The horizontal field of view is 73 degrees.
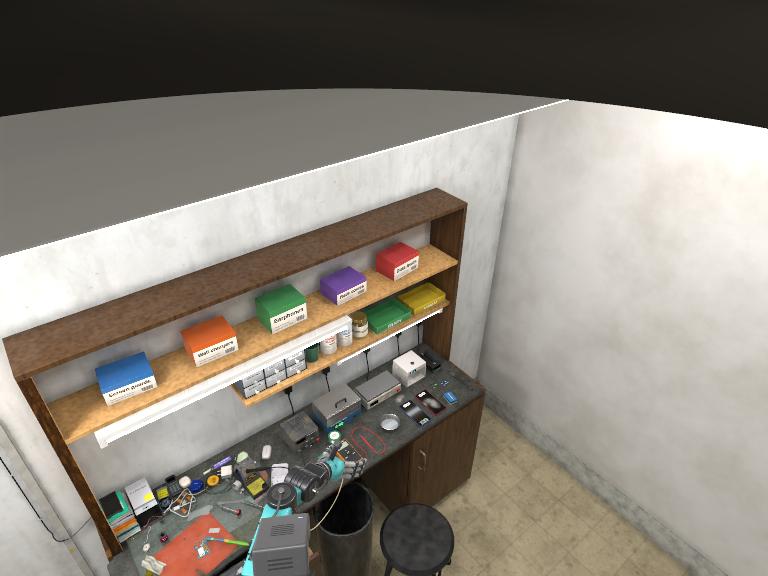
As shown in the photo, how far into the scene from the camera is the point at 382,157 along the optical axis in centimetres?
201.5

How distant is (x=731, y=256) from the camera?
190.6 centimetres

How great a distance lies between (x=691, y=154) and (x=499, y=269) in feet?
3.811

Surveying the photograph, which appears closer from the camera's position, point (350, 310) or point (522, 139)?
point (350, 310)

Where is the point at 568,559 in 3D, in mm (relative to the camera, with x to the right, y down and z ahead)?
(921, 1355, 2608)

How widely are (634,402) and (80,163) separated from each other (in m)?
2.756

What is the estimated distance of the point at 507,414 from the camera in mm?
3267

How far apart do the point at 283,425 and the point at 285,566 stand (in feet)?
4.190

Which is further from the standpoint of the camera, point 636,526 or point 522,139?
point 636,526

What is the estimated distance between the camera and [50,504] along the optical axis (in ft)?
5.871

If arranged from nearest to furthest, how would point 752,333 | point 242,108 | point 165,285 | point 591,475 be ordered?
point 242,108
point 165,285
point 752,333
point 591,475

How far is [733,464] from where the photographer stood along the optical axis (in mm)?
2192

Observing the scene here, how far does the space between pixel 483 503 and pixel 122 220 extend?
10.045ft

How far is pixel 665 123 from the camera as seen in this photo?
1923 mm

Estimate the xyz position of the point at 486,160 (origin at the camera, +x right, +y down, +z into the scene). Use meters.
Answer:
(0.475, -0.591, 2.423)

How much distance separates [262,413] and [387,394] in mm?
570

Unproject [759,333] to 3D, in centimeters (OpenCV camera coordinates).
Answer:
(138.3, 16.8, 192.4)

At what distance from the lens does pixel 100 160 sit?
0.084m

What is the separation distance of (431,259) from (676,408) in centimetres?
126.8

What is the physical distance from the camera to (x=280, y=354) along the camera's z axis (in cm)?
184.9

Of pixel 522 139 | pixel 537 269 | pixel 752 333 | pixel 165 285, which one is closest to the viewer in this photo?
pixel 165 285

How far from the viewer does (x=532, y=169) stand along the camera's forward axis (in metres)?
2.466

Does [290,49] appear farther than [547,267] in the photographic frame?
No
